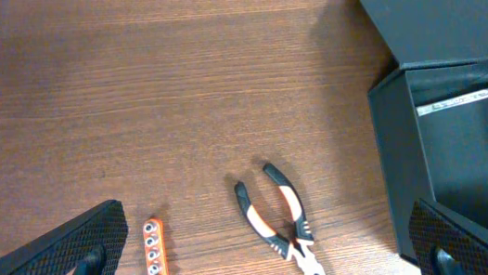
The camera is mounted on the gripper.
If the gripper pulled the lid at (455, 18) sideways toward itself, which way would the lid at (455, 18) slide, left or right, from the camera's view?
left

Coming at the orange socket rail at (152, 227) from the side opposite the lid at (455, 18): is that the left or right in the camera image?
left

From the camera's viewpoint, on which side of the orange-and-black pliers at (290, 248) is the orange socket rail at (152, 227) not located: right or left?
right

